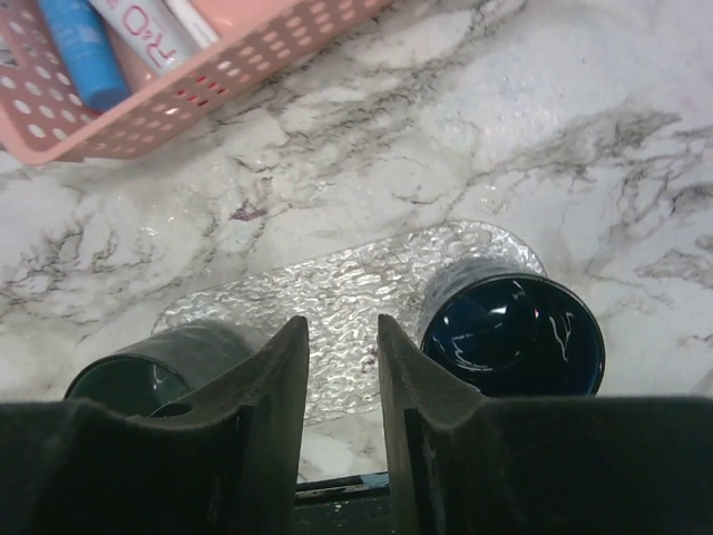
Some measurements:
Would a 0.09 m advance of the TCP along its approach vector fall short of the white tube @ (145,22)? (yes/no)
Yes
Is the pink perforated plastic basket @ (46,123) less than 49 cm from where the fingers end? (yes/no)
Yes
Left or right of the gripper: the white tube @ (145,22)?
Confirmed: left.
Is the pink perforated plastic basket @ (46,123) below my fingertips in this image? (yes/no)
No.
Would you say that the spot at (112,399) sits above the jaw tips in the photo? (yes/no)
No.
